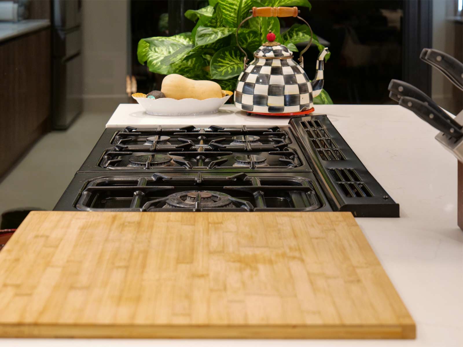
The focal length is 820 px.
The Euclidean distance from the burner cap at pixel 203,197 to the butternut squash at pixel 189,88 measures 81cm.
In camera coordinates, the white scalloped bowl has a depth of 226cm.
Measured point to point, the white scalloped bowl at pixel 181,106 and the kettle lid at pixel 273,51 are 30cm apart.
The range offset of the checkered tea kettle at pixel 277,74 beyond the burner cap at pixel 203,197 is 61cm.
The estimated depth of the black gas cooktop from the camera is 173cm.
